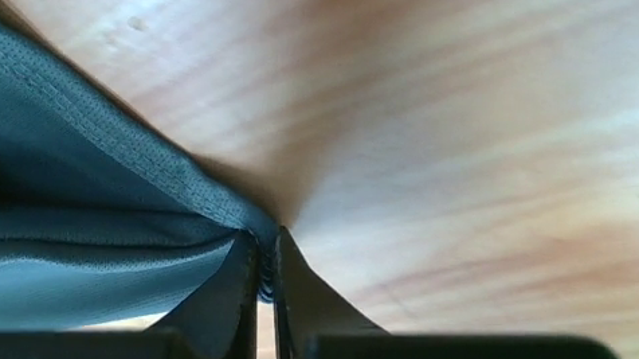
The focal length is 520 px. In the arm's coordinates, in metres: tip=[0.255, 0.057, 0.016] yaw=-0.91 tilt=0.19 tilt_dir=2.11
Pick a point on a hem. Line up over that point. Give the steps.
Hem: at (85, 109)
Spot straight below the gripper: (271, 229)
Gap right in the image: about -0.044 m
Gap up in the image: about 0.042 m
Image right, in the arm's axes = (cos(yaw), sin(yaw)) = (cos(-0.91), sin(-0.91)) = (0.614, -0.790)
Image up, in the arm's axes = (-sin(yaw), cos(yaw)) = (0.790, 0.614)
Move = gap right * image right + gap up * image up = -0.044 * (0.614, -0.790) + 0.042 * (0.790, 0.614) = (0.006, 0.061) m
New position = tip + move = (0.255, 0.057) + (0.006, 0.061) = (0.261, 0.118) m
Distance to move = sqrt(0.006^2 + 0.061^2) = 0.061 m
Lined up to begin with (within 0.02 m)? 0.061 >= 0.02, so no
